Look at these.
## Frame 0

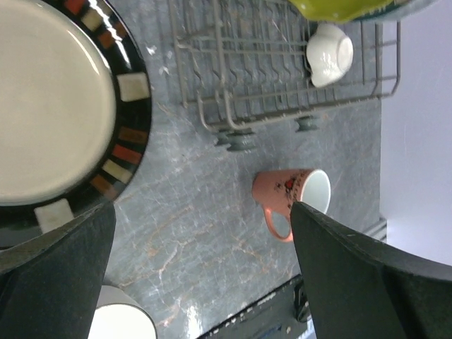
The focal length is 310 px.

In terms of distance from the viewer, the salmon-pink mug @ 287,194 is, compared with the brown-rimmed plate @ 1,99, farther.
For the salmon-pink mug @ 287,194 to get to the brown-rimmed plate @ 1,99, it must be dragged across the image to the left.
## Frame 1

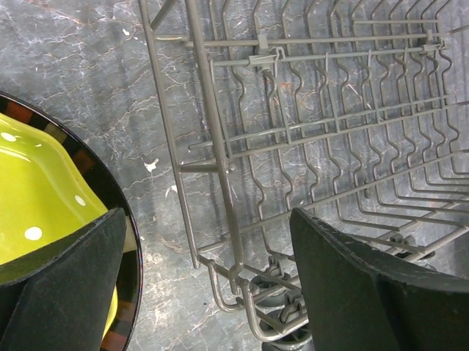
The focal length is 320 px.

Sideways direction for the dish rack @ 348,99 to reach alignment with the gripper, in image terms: left.
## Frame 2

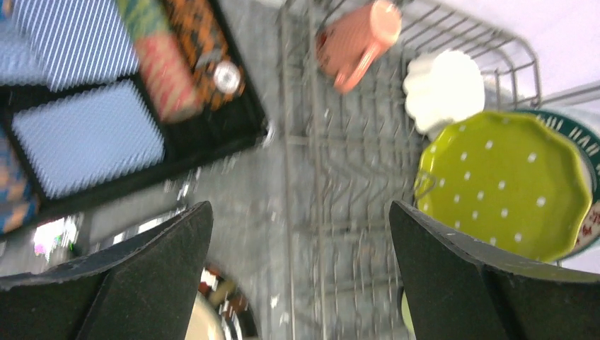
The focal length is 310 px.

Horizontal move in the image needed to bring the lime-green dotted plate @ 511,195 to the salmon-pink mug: left.
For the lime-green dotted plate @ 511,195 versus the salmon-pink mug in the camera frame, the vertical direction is down.
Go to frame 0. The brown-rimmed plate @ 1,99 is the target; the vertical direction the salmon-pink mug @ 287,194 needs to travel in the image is up.
